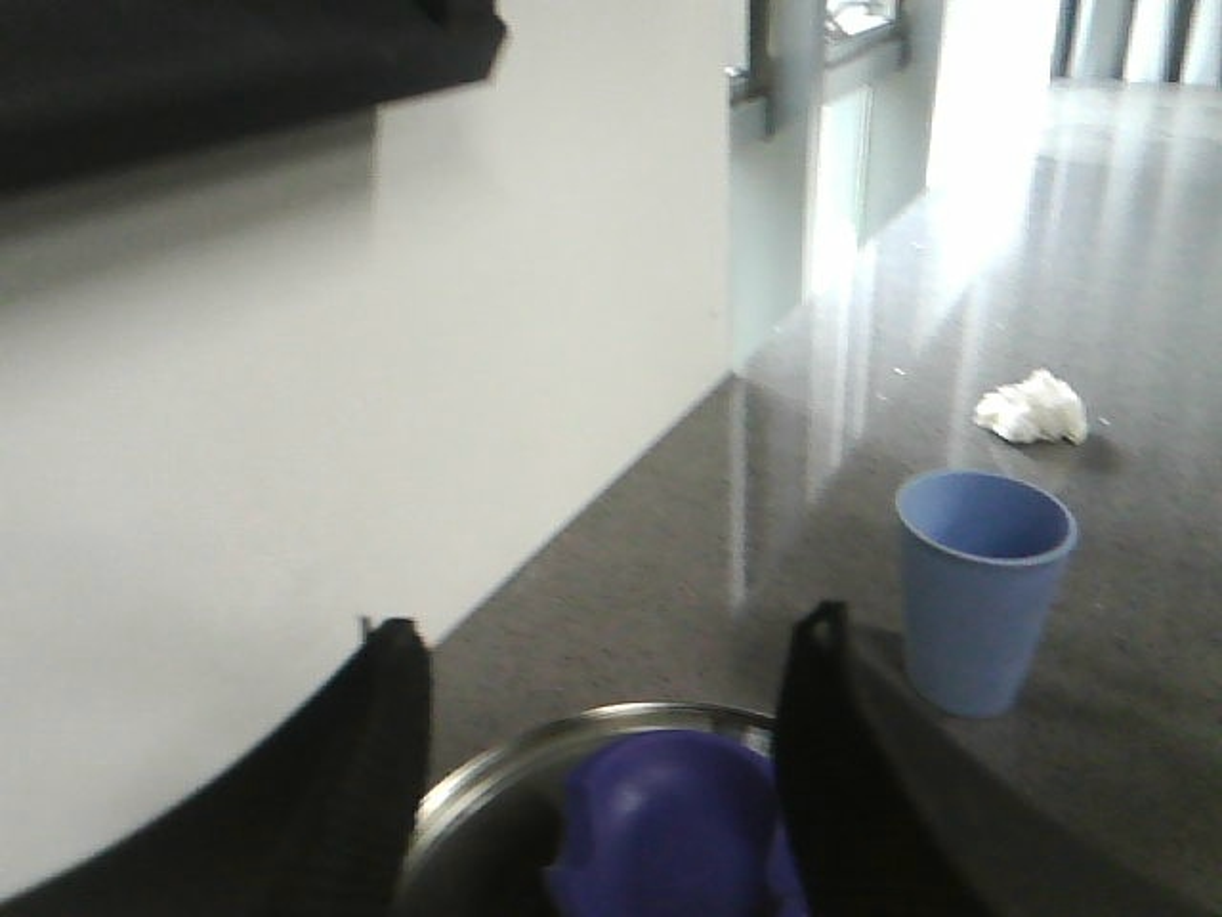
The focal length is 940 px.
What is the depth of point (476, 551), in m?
0.552
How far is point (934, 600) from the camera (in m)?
0.451
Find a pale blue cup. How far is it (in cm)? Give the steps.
Pixel: (986, 539)
Endpoints: (986, 472), (986, 715)
Size in the image = 715 - 472 = 243 px
True size ≈ 12.2 cm
Distance = focal length · true size / size in the image = 940 · 12.2 / 243 = 47.2 cm
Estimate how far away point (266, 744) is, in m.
0.081
